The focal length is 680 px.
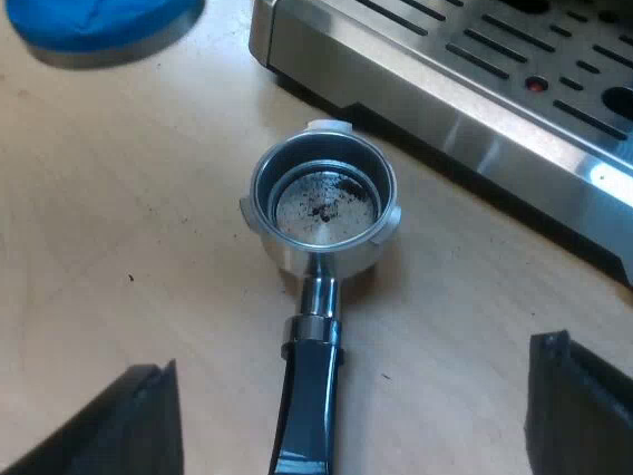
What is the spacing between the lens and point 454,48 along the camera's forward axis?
1.114ft

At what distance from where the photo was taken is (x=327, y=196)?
298 millimetres

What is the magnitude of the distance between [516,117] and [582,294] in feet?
0.291

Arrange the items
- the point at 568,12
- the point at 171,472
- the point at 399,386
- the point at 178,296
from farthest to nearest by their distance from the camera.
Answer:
the point at 568,12
the point at 178,296
the point at 399,386
the point at 171,472

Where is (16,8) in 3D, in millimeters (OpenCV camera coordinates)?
(-186, -142, 433)

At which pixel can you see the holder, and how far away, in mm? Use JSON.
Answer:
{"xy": [324, 205], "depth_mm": 296}

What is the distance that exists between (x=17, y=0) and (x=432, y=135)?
0.925 feet

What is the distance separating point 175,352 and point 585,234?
0.191 m

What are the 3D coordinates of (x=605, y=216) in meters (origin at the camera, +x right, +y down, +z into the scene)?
(0.125, -0.009, 0.293)

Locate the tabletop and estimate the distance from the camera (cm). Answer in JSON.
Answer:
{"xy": [85, 244], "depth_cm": 34.3}

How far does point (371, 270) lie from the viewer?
0.329 m

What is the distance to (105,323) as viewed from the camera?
1.039 feet

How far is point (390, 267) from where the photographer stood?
1.083 feet

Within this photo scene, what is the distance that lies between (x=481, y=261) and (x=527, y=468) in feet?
0.329

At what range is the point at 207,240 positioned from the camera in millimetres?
342

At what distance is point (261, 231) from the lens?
272mm

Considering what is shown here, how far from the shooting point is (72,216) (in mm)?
354

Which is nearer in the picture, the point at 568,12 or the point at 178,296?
the point at 178,296

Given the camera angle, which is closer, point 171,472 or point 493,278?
point 171,472

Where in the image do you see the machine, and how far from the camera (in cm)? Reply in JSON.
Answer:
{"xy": [475, 88], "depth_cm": 32.2}
